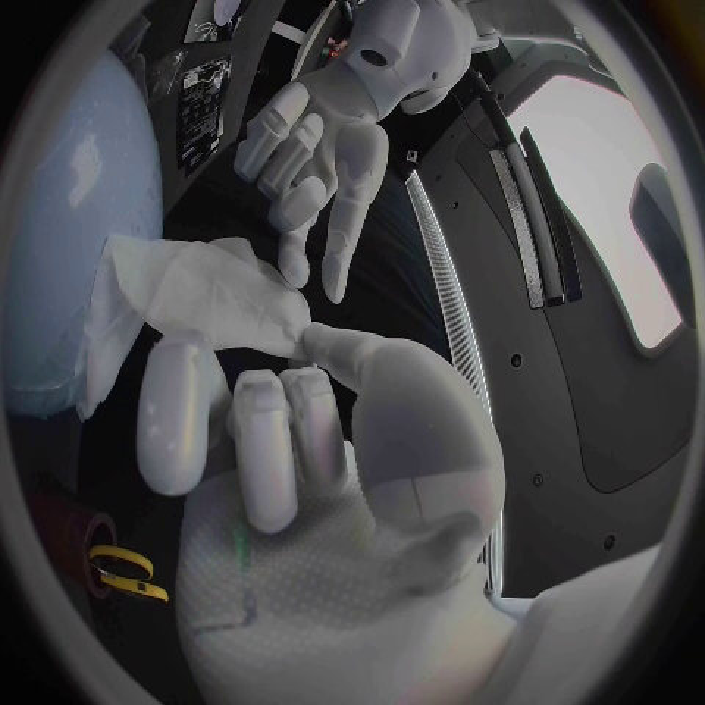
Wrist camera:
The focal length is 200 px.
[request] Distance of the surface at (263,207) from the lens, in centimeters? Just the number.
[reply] 79.3
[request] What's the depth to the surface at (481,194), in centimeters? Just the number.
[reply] 137.7
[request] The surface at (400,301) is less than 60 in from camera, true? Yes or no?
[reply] yes
